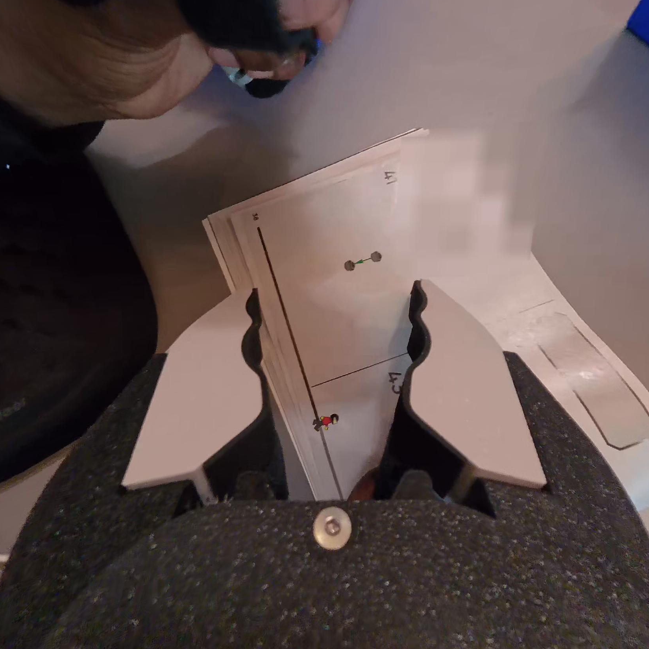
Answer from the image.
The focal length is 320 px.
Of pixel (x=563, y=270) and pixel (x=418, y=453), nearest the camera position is pixel (x=418, y=453).
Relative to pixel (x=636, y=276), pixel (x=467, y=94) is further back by 3.0 centimeters.
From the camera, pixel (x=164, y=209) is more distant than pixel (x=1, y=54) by 6.6 centimeters.
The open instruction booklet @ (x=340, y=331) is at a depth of 14.6 centimeters.
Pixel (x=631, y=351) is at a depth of 13.4 centimeters.
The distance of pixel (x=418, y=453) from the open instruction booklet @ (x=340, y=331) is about 8.0 centimeters.
